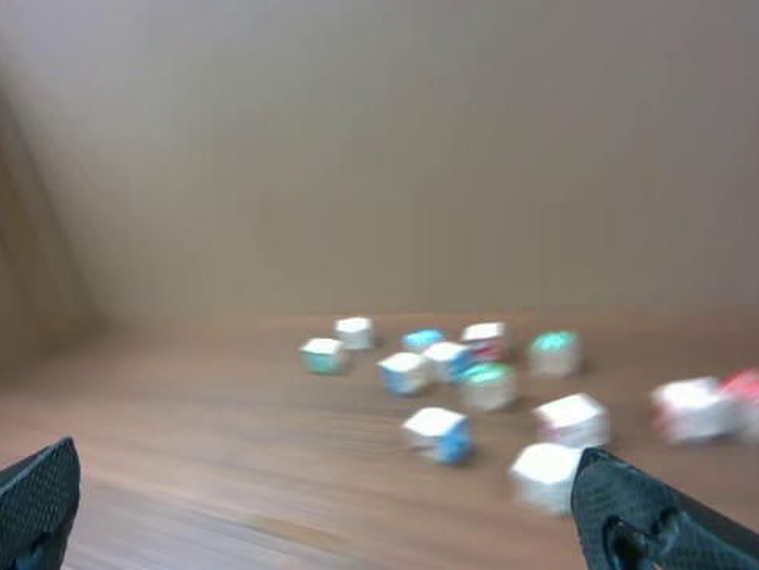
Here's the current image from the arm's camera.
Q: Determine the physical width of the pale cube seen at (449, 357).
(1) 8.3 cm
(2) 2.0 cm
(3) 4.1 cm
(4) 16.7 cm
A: (3) 4.1 cm
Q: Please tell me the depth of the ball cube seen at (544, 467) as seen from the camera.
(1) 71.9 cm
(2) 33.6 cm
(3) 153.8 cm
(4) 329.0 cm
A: (2) 33.6 cm
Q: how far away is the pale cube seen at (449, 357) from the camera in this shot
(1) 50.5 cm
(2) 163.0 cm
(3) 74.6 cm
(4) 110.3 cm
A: (1) 50.5 cm
